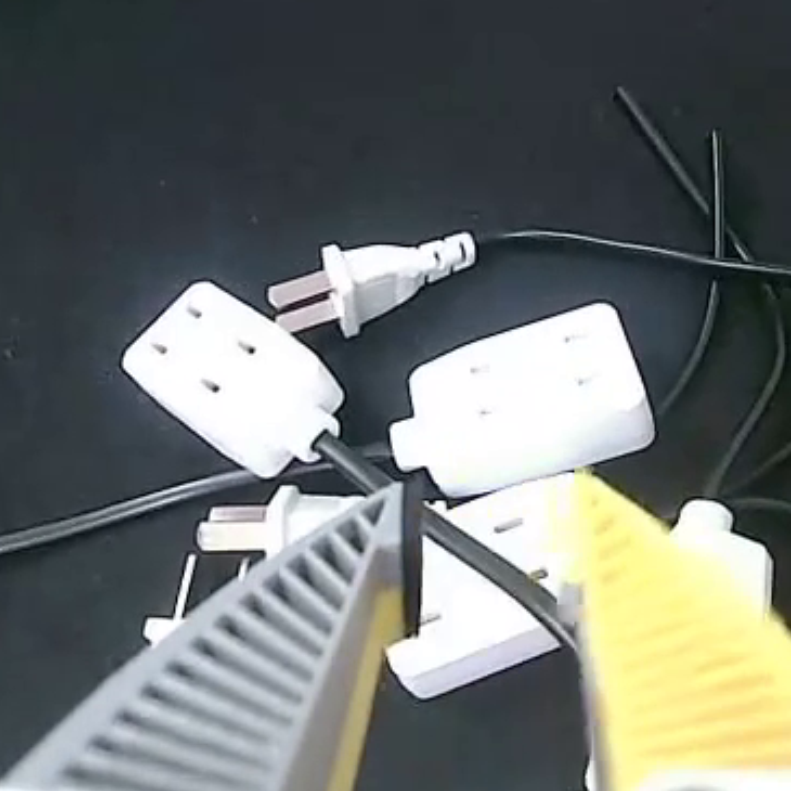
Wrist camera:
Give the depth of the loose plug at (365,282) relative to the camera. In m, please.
0.230 metres.
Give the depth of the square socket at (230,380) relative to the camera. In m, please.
0.216 metres.
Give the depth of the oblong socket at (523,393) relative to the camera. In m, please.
0.206 metres.
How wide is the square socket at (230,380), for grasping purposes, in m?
0.030 metres.
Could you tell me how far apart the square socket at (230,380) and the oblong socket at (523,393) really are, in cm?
6.4 centimetres.
